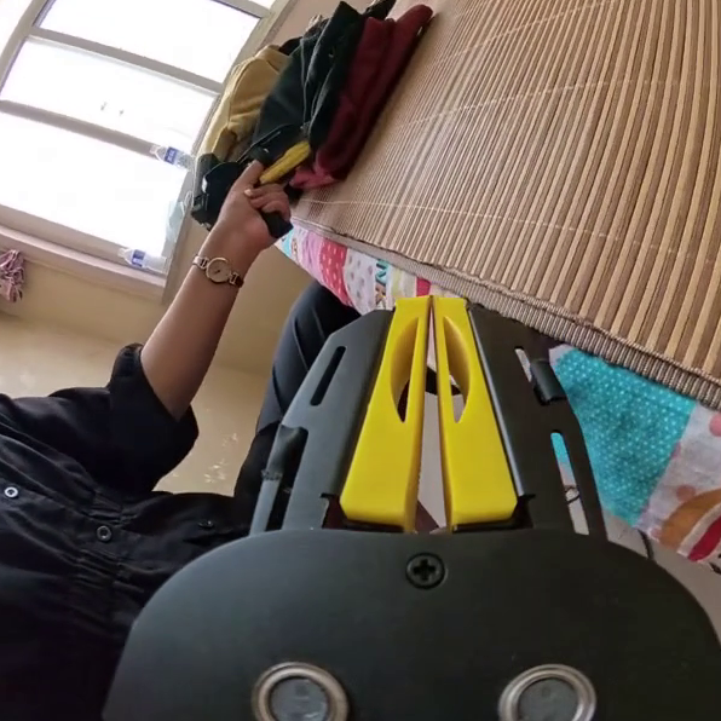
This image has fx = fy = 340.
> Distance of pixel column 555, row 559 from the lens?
Looks like 4.5 cm.
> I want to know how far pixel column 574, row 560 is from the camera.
About 4.4 cm from the camera.
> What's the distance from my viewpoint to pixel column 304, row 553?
Around 5.3 cm.
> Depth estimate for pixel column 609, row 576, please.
Estimated at 4.0 cm.
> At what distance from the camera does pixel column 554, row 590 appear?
Approximately 4.1 cm.
